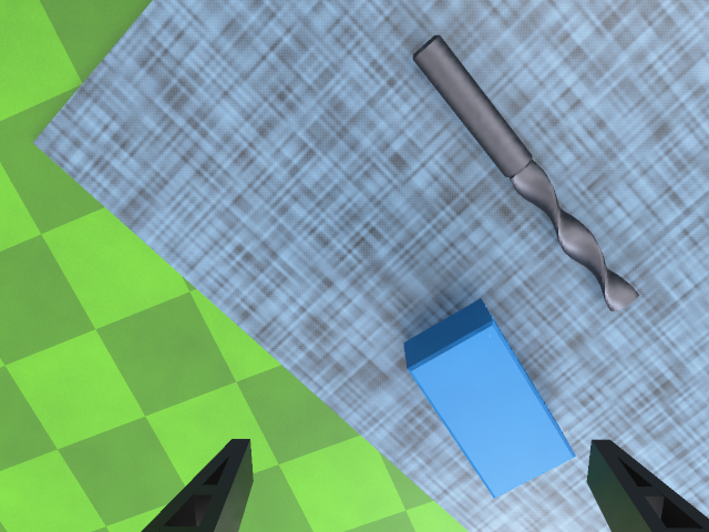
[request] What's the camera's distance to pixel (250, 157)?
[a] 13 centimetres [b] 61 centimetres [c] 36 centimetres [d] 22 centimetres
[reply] [d]
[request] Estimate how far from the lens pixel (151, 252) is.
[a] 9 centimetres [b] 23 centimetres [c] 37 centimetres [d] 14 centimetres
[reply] [b]
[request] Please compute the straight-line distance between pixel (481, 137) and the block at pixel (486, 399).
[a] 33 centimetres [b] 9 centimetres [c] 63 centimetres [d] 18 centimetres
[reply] [b]
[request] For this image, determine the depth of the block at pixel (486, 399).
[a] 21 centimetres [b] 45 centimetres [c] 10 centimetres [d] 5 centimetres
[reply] [a]
